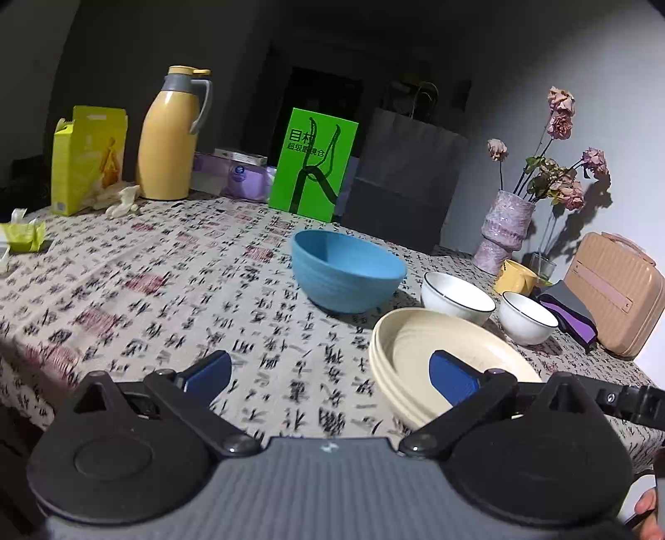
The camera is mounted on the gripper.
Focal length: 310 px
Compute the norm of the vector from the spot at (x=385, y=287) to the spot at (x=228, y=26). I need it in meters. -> 3.268 meters
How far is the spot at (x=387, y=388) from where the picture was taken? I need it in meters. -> 0.234 meters
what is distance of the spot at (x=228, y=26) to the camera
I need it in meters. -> 2.195 meters
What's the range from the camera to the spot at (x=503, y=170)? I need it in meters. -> 1.496 meters
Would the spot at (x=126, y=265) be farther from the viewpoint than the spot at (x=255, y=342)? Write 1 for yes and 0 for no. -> 1
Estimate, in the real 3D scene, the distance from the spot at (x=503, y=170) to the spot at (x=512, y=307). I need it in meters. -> 1.423 meters
